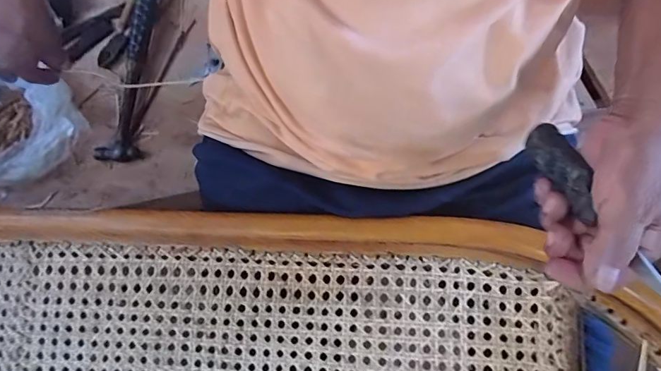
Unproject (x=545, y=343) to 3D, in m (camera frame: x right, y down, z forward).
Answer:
(0.180, 0.133, 0.339)

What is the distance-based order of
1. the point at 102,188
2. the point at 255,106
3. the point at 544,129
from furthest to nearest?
the point at 102,188 → the point at 255,106 → the point at 544,129

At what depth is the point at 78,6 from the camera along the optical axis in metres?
0.61

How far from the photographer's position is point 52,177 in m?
0.51

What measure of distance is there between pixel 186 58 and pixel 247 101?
25.6cm

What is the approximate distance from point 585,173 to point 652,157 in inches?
1.83

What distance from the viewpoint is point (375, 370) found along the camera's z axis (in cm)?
35.8

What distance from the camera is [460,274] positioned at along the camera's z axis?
14.23 inches

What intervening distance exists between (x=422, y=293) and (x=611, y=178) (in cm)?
17.6

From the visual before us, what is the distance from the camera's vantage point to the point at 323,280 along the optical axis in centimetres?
37.3

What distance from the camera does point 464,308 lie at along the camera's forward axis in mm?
357

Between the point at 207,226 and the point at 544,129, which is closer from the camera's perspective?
the point at 544,129

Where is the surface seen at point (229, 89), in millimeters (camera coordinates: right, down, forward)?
(-96, -92, 380)

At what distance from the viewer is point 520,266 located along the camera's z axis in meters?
0.35

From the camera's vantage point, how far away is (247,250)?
0.38 m

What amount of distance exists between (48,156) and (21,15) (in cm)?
18.9

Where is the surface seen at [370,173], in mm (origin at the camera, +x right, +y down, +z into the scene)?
(35, -11, 350)

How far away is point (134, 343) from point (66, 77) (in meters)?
0.37

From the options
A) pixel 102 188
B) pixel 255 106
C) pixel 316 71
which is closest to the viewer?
pixel 316 71

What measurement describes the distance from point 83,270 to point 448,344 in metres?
0.35

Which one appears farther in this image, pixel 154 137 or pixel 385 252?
pixel 154 137

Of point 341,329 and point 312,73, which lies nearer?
point 312,73

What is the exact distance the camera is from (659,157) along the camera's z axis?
24.1cm
